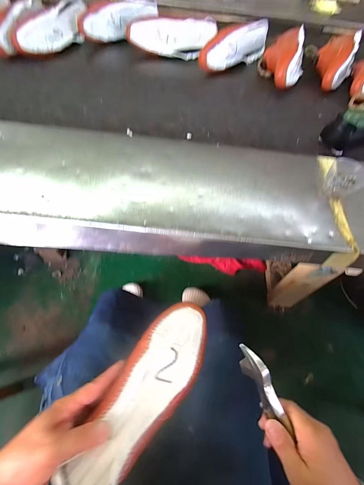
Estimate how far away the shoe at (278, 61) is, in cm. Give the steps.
Opposite edges: (288, 29), (288, 88)
Real size across the view ≈ 16.7 cm
Size in the image = 88 - 29 = 59 px
Focal length ≈ 260 px
Depth = focal length * real size / size in the image = 260 * 16.7 / 59 = 73.6 cm
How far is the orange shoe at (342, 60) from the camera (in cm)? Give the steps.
Opposite edges: (344, 34), (326, 91)
Real size across the view ≈ 17.2 cm
Size in the image = sqrt((344 - 326)^2 + (91 - 34)^2) = 60 px
Depth = focal length * real size / size in the image = 260 * 17.2 / 60 = 74.5 cm
